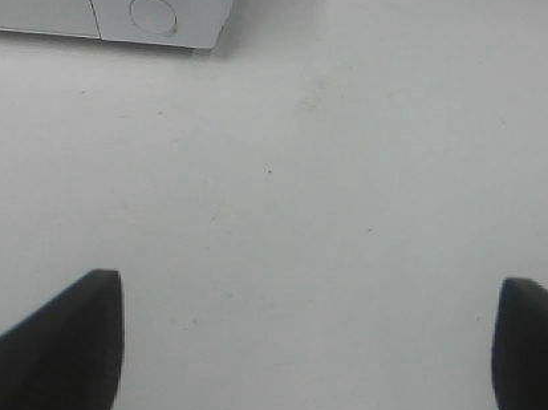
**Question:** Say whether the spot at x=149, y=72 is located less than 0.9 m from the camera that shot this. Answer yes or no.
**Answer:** yes

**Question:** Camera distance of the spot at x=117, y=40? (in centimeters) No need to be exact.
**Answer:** 53 cm

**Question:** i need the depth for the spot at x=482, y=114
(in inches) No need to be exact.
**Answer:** 19 in

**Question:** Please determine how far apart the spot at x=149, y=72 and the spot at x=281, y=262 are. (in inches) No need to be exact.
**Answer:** 8 in

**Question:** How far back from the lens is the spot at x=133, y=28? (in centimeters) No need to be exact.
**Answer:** 52 cm

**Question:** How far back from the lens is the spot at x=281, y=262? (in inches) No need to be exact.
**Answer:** 16 in

